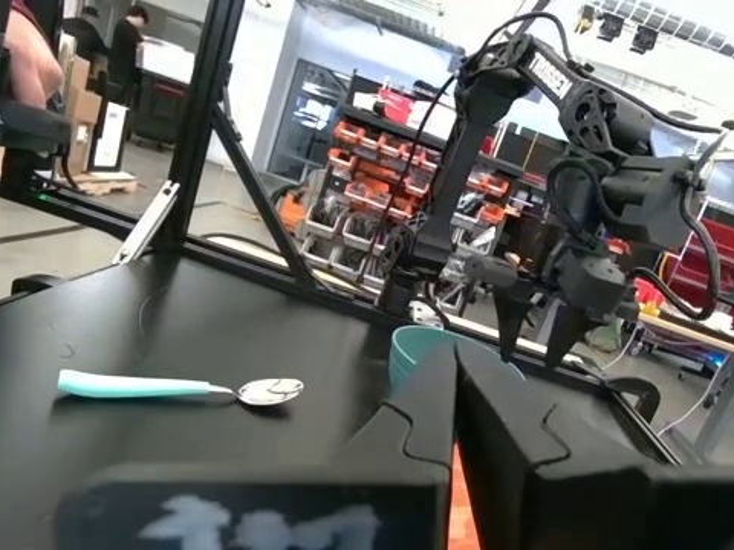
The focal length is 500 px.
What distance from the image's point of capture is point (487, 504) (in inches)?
2.96

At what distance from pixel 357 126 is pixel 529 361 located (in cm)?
186.6

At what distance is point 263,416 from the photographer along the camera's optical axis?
441 millimetres

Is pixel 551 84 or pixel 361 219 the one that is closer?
pixel 551 84

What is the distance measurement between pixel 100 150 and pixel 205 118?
3490 mm

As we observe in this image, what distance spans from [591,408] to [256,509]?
0.76 meters

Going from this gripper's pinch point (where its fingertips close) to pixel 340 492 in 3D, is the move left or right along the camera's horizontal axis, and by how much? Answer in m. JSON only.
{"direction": "left", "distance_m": 0.020}

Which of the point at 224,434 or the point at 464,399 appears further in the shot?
the point at 224,434

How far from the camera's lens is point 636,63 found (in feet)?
13.85

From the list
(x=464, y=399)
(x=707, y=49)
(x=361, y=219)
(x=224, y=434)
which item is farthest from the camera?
(x=707, y=49)

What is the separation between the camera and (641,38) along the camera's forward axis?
4089mm

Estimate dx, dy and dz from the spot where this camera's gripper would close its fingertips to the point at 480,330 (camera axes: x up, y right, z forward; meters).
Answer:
(-0.077, 0.178, 0.727)

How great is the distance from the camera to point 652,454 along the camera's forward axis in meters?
0.60

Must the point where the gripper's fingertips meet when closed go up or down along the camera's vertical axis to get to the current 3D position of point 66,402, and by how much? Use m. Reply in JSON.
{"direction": "down", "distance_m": 0.076}

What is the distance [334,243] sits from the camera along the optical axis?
247.1cm

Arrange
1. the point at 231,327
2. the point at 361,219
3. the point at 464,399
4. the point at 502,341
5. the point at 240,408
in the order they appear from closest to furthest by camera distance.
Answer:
the point at 464,399
the point at 240,408
the point at 502,341
the point at 231,327
the point at 361,219

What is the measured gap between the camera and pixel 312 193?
263.6 centimetres

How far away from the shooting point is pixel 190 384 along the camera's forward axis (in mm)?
431

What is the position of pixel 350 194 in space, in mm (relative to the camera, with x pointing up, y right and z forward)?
(394, -74, 2446)

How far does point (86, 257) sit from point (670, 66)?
4.78 meters

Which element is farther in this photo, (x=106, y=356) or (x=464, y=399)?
(x=106, y=356)

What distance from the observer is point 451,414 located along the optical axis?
0.07 meters

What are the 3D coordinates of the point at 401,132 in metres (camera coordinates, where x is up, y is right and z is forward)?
(0.666, 0.165, 2.301)

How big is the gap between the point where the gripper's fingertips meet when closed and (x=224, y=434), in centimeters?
34.1

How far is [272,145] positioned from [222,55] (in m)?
4.38

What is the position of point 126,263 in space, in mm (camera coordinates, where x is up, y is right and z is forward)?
(15, -317, 675)

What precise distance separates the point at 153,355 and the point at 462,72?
51.9 cm
